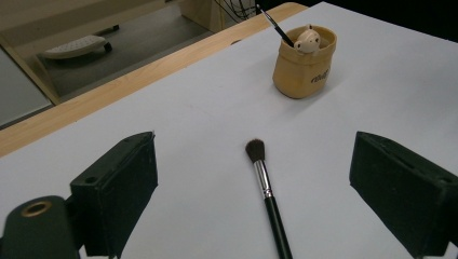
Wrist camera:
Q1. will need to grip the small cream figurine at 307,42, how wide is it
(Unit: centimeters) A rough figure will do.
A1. about 3 centimeters

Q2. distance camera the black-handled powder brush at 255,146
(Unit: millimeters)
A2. about 283 millimeters

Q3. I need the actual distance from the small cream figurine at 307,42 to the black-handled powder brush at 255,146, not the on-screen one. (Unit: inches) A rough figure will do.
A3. about 5 inches

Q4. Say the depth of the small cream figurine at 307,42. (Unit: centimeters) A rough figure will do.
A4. about 28 centimeters

